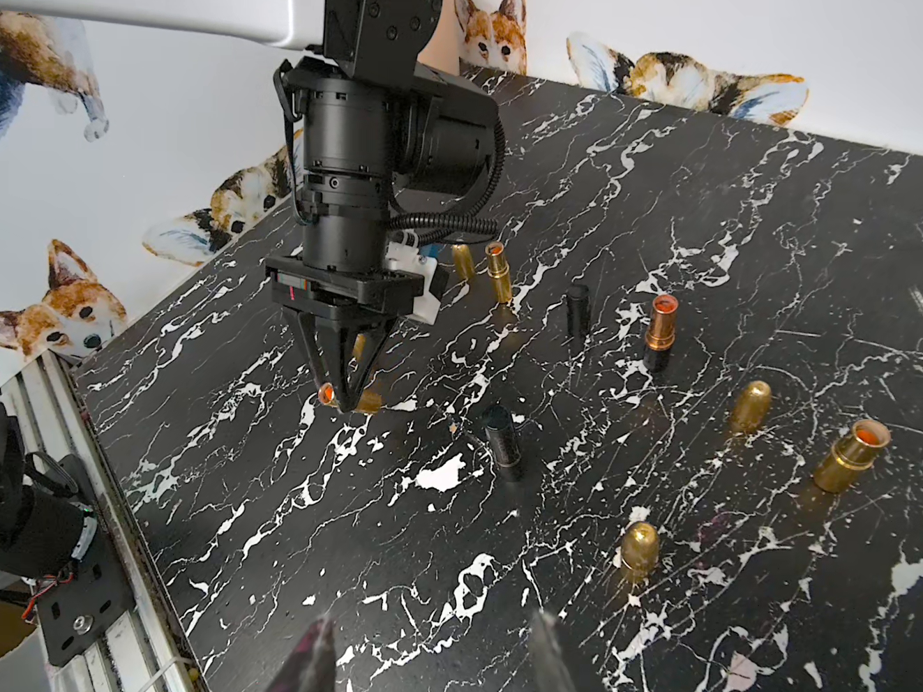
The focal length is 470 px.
Q1. how much do we shift the wrist sideways to center the fingers on the glittery gold cylindrical cap near 849,460
In inches, please. Return JSON. Use signs: + is right.
A1. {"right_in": 9.3}

Q2. Measured only along the gripper's pointing direction, how far away from the fingertips is the glittery gold cylindrical cap near 849,460 (inches)? Return JSON.
A2. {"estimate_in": 6.3}

